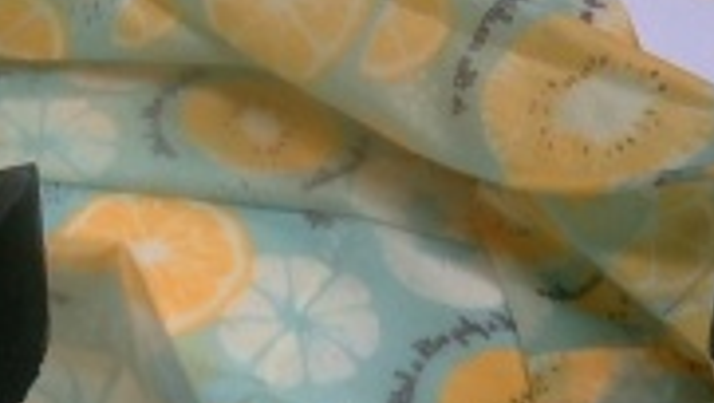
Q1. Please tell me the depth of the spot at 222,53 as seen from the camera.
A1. About 24.8 centimetres.

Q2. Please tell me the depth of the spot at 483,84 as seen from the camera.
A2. About 19.9 centimetres.

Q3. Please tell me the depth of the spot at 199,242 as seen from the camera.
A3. About 22.9 centimetres.

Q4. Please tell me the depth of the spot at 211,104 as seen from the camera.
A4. About 26.0 centimetres.

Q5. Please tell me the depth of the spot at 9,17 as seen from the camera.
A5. About 24.4 centimetres.

